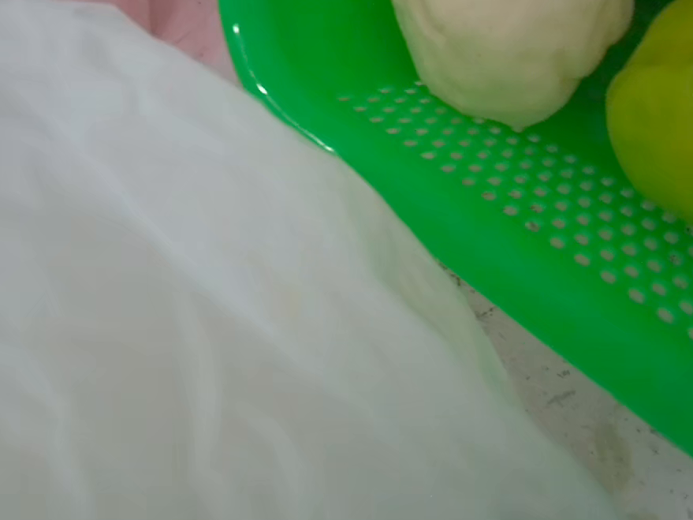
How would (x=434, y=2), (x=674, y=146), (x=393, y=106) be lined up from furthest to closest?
1. (x=393, y=106)
2. (x=434, y=2)
3. (x=674, y=146)

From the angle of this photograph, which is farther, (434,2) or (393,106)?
(393,106)

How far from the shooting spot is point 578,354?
0.133 m

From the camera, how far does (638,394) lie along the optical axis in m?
0.128

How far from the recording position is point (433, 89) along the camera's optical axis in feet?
0.622

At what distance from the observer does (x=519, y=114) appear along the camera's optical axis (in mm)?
180

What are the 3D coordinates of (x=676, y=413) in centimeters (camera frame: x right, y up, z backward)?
(7.2, -3.1, -12.5)

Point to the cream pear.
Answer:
(501,1)

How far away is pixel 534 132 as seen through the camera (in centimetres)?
20.4

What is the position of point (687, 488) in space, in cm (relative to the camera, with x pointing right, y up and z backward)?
(12.6, -7.8, -21.5)

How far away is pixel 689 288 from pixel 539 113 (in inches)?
2.60

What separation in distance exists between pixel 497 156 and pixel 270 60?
83mm

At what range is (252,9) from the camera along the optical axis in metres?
0.177

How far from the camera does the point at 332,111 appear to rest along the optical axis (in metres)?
0.170

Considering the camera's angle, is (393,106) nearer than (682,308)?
No

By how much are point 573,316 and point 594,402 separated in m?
0.112

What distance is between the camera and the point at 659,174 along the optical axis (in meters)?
0.151

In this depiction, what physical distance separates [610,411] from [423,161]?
0.439ft
